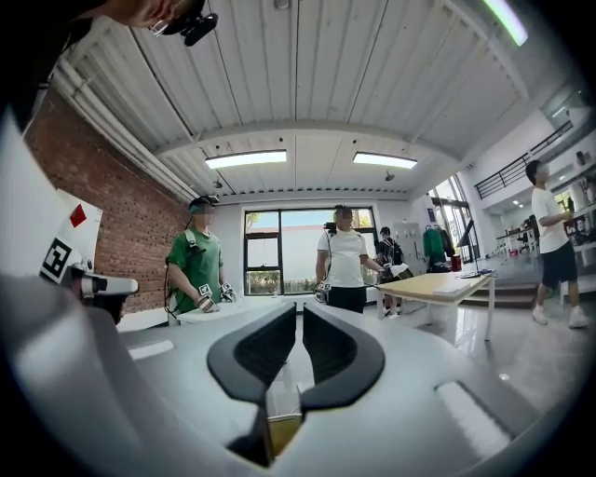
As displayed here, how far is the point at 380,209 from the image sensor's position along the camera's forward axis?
345.4cm

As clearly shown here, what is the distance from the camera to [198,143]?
1430 millimetres

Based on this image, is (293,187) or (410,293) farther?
(293,187)

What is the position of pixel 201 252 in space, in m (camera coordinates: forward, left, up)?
(0.907, 0.759, -0.129)

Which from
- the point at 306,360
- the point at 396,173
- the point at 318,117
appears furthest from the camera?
the point at 396,173

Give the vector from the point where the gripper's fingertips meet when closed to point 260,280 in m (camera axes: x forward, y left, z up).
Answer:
(3.081, 1.026, -1.054)

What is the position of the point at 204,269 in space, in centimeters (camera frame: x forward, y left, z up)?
(92.1, 75.4, -26.6)

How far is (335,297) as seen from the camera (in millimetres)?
1155

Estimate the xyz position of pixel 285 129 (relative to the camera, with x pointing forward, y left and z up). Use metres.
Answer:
(1.491, 0.222, 1.299)

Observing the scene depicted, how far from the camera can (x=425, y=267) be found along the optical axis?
269.6cm

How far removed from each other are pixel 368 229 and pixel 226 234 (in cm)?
366.5

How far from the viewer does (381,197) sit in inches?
135.47

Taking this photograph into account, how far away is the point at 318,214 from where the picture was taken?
366.4cm

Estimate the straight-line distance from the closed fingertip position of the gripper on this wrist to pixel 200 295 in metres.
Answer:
0.994

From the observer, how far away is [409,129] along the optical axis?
1.549 metres

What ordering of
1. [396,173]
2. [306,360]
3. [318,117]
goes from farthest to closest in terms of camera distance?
[396,173]
[318,117]
[306,360]

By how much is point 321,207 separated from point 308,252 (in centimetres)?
122.9

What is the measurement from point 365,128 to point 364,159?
0.458 m

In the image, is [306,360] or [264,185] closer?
[306,360]

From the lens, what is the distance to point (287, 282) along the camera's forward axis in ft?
10.562

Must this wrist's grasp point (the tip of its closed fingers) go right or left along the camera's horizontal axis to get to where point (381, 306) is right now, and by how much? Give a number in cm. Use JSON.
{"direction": "right", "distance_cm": 89.3}

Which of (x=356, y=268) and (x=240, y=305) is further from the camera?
(x=356, y=268)

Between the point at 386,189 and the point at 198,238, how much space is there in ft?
13.471

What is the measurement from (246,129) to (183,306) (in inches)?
78.09

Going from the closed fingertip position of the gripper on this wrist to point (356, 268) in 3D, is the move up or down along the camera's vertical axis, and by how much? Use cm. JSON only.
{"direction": "down", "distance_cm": 25.7}

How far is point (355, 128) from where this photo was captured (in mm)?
1568

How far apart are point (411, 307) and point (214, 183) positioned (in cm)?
427.3
